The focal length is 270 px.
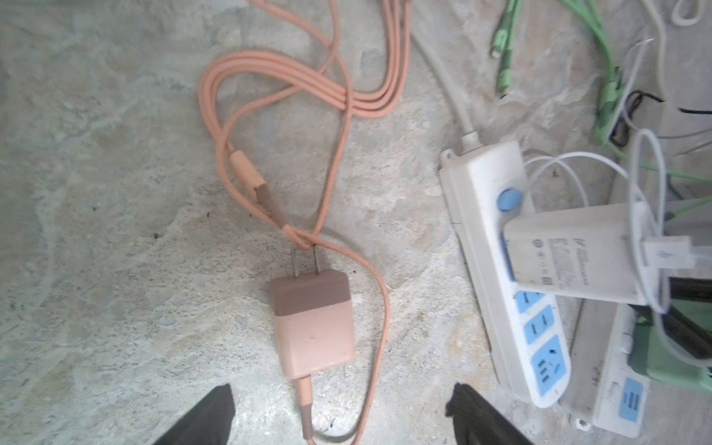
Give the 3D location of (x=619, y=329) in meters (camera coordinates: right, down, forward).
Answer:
(0.243, 0.093, 0.256)

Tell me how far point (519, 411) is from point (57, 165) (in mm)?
353

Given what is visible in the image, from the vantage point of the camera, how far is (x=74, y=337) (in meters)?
0.114

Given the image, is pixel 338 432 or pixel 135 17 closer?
pixel 135 17

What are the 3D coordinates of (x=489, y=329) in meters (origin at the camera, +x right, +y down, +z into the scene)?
(0.103, 0.078, 0.211)

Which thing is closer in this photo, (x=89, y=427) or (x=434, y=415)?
(x=89, y=427)

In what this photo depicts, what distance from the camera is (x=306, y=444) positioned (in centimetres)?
15.7

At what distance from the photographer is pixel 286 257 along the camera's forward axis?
15.7cm

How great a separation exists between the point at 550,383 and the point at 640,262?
0.128 meters

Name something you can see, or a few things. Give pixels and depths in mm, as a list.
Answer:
- white power strip (513, 321): 194 mm
- white charger (576, 254): 150 mm
- pink plug (312, 321): 135 mm

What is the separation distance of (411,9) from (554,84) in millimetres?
158

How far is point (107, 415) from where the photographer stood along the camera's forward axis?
0.118m

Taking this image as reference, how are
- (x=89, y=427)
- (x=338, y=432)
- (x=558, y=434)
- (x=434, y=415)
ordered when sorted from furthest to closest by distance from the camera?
(x=558, y=434), (x=434, y=415), (x=338, y=432), (x=89, y=427)

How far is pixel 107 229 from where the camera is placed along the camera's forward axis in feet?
0.401

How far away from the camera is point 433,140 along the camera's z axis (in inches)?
8.10

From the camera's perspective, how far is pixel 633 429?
10.02 inches

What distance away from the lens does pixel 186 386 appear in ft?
0.433

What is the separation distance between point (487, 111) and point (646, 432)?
0.416 metres
